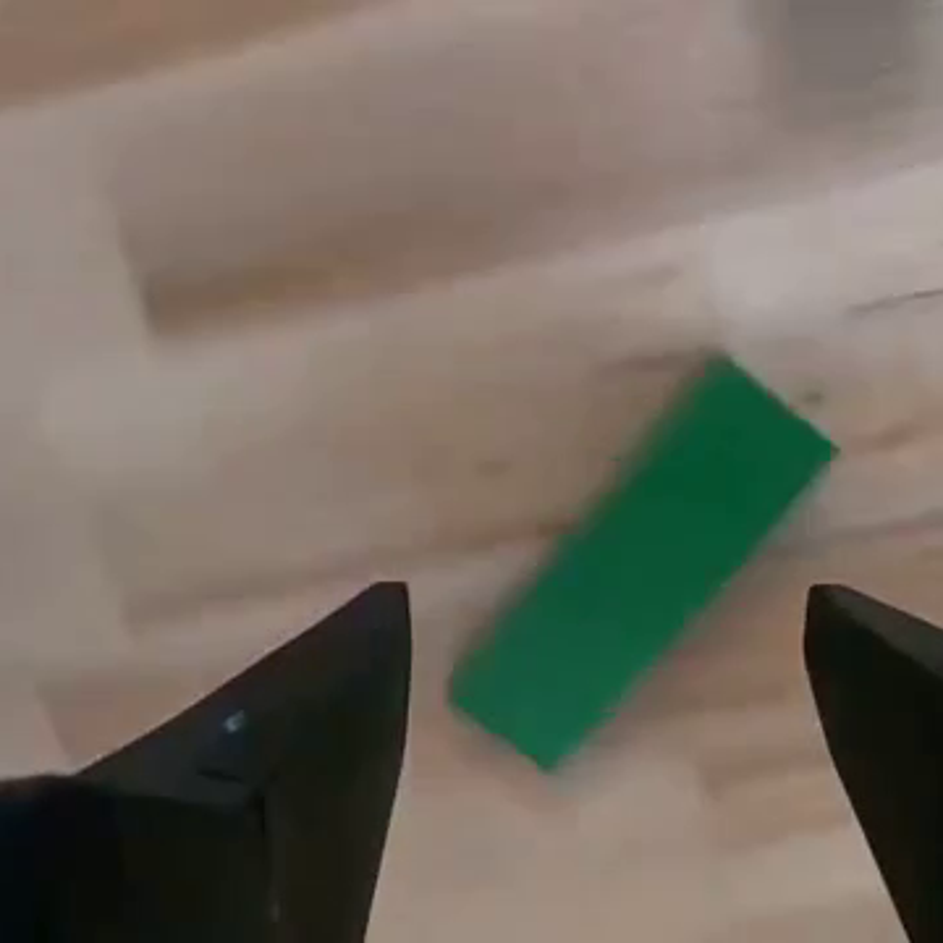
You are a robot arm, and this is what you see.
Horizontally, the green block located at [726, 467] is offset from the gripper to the right.
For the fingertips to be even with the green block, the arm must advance 0.041 m.
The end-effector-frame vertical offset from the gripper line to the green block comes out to 0.005 m up.
